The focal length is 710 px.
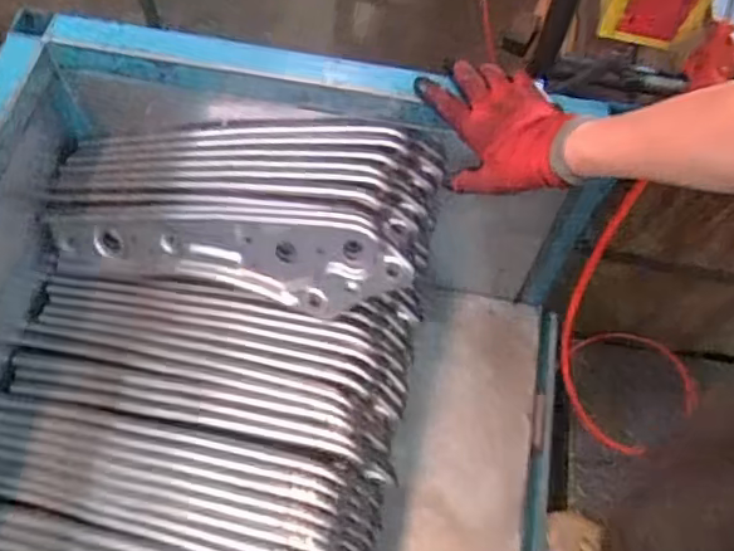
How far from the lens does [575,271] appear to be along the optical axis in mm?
1027

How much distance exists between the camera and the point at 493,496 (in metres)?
0.92

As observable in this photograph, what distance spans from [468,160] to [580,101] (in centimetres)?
12.7

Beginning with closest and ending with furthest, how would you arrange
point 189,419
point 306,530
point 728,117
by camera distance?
point 728,117, point 306,530, point 189,419

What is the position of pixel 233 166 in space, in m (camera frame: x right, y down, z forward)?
(-0.144, -0.117, 0.761)

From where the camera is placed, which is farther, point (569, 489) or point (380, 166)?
point (569, 489)

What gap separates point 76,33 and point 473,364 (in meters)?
0.65

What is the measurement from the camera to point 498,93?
26.41 inches

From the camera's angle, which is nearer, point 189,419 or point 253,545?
point 253,545

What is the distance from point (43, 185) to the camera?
84.5 centimetres

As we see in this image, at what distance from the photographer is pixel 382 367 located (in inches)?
30.02

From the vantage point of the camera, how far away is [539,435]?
0.96 metres

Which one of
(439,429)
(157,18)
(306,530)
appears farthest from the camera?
(157,18)

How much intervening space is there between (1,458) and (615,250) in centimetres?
86.5

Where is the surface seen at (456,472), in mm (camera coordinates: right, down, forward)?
(119, 260, 935)

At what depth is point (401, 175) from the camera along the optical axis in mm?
722

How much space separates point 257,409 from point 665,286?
0.71 metres

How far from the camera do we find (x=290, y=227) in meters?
0.72

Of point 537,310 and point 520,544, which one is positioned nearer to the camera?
point 520,544

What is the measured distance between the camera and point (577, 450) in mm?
1299

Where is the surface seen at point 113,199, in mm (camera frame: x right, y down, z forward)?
(-290, -87, 808)

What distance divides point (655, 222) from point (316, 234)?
0.55 metres

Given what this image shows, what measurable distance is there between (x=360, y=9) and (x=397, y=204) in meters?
2.05
